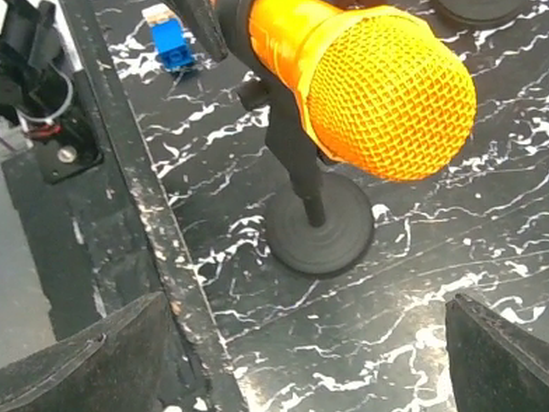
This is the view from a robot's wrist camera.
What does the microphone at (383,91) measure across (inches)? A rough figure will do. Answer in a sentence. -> The microphone at (383,91) has a width of 2 in.
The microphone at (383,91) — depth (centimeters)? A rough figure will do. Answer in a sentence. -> Seen from the camera, the microphone at (383,91) lies at a depth of 14 cm.
